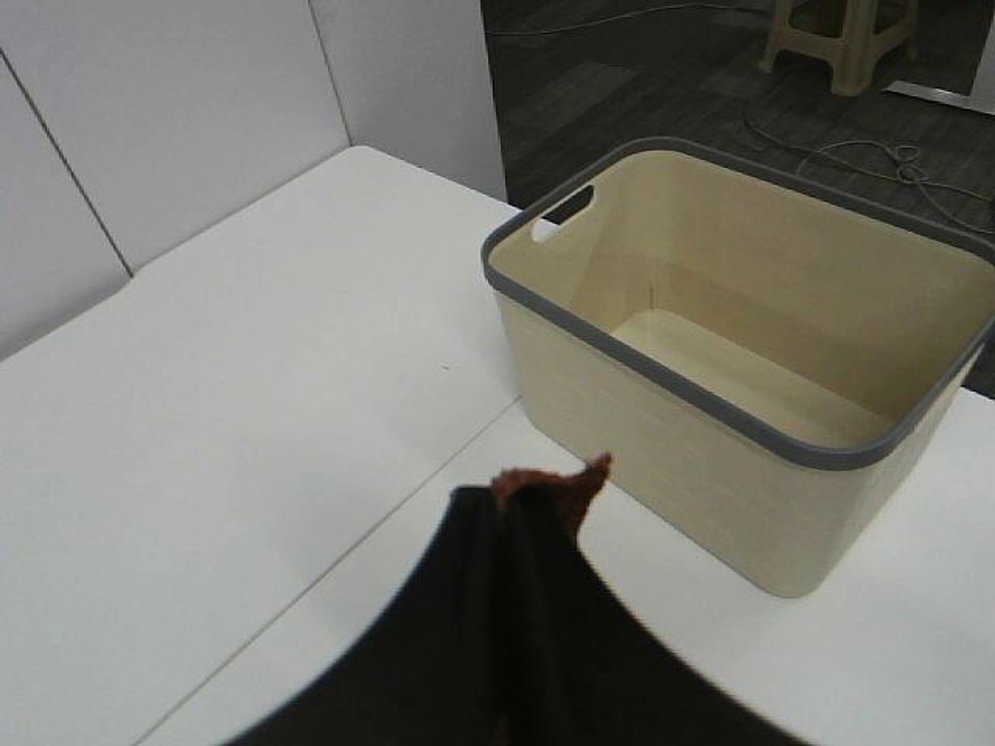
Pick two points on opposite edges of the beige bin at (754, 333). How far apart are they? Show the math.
Real size ≈ 30.1 cm
Edge pixels: (614, 472), (819, 187)
Apparent size = √((819 − 614)² + (472 − 187)²) = 351 px
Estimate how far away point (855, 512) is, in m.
0.52
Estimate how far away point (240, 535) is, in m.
0.73
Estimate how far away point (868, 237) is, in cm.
63.4
